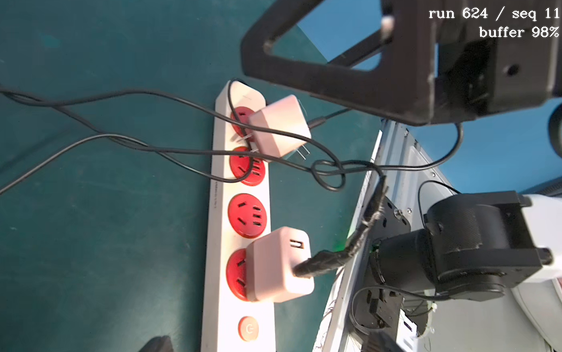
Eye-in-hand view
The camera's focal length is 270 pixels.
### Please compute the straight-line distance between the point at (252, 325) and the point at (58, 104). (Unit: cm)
19.9 centimetres

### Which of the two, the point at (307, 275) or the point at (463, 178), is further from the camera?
the point at (463, 178)

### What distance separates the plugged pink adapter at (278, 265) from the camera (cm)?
16.9 centimetres

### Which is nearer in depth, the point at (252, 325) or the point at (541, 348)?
the point at (252, 325)

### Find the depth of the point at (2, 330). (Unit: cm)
13.7 centimetres

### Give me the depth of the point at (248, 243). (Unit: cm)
20.4 centimetres

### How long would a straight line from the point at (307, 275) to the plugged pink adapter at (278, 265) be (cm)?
1.9 centimetres

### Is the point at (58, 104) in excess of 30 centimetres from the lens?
no

